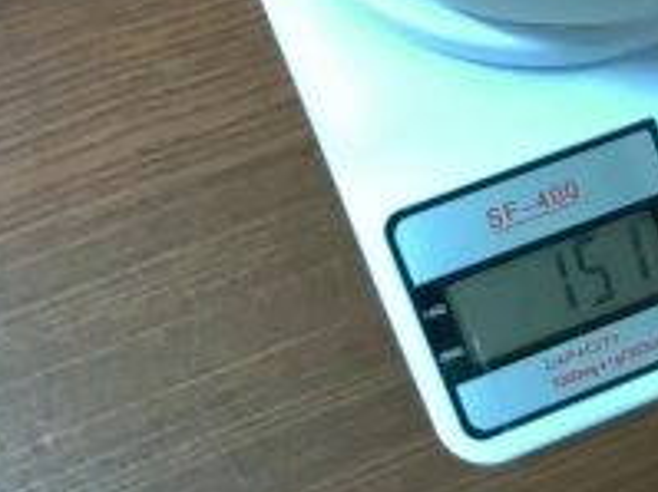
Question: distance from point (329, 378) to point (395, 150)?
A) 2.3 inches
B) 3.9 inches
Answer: A

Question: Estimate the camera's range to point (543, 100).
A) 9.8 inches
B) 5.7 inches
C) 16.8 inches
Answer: A

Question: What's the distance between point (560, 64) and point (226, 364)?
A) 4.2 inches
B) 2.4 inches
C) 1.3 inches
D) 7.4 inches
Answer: A

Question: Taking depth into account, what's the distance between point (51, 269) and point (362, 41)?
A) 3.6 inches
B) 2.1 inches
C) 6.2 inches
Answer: A

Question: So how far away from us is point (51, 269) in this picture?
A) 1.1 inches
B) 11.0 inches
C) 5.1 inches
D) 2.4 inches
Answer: B

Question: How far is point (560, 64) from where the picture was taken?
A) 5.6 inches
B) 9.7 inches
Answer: B

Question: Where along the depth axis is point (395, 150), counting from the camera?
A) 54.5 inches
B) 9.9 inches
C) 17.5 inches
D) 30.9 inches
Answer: B

